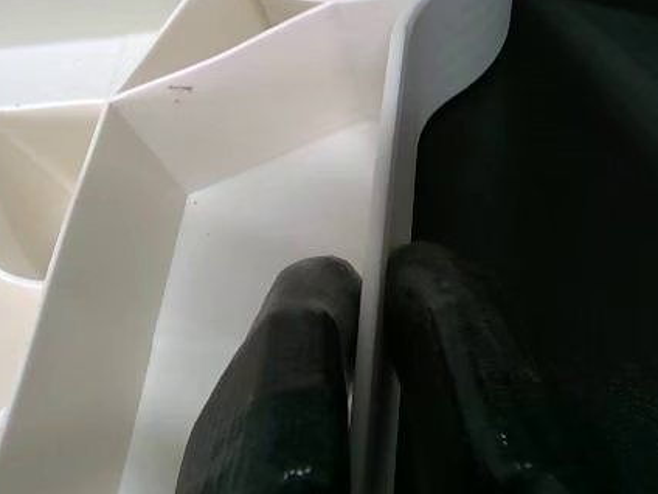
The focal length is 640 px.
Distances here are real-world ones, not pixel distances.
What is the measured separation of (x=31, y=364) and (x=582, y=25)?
13.5cm

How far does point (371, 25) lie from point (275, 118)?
0.03 m

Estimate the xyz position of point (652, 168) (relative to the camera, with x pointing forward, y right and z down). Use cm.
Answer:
(12.1, 6.2, -1.5)

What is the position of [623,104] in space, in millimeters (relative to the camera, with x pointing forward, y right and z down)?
(131, 61, -29)

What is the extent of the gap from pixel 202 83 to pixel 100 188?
0.03m

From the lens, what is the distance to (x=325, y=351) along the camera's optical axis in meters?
0.07

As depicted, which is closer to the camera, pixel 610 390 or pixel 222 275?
pixel 610 390

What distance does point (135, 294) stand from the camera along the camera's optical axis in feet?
0.46

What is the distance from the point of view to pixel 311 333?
7.2 centimetres

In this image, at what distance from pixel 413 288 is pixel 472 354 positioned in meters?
0.01

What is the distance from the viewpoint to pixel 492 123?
138 mm

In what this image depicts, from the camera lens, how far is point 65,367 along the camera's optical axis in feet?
0.38

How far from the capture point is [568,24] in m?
0.14

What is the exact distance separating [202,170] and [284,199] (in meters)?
0.02

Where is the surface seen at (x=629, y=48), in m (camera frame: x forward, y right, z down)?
(0.137, 0.065, -0.043)

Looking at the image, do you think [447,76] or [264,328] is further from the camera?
[447,76]

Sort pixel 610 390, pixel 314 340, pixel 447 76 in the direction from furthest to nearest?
1. pixel 447 76
2. pixel 610 390
3. pixel 314 340

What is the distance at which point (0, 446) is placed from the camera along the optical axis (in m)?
0.10

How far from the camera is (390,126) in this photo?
10.7 centimetres

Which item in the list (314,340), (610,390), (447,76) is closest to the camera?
(314,340)

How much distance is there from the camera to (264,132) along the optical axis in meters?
0.15

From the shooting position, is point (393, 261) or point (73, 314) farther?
point (73, 314)
